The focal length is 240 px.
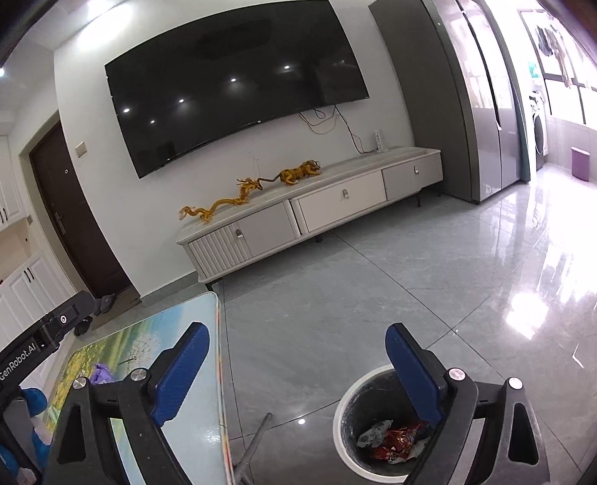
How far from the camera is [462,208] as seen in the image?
4.467ft

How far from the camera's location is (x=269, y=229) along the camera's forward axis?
127.9 centimetres

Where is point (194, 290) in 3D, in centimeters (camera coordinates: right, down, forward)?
(-71.3, 31.6, 148.2)

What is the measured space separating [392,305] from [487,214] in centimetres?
104.3

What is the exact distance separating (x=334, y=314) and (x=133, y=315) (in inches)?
60.54

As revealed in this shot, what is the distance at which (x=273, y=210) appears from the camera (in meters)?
1.25

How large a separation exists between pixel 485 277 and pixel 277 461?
1080 millimetres

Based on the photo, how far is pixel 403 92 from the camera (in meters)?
1.48

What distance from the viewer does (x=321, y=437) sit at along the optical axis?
0.50m

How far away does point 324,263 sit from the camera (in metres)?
1.30

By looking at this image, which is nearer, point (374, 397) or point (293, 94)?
point (374, 397)

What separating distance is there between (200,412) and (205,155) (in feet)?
4.51

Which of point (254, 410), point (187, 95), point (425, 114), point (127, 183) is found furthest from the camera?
point (425, 114)

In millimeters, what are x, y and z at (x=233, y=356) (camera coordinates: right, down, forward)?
(-277, 476, 890)

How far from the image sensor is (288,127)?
1.39 metres

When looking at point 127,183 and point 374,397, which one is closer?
point 374,397

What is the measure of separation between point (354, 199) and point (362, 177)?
0.467ft

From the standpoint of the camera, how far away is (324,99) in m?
1.32

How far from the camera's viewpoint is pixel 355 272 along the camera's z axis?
114.5 cm

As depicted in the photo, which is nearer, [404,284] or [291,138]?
[404,284]

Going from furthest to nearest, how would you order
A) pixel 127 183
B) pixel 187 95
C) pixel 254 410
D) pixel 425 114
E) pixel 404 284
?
pixel 425 114
pixel 127 183
pixel 187 95
pixel 404 284
pixel 254 410

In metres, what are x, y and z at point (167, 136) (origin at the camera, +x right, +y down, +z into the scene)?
(-0.753, -0.630, 1.121)

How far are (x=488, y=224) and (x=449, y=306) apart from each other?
2.521ft
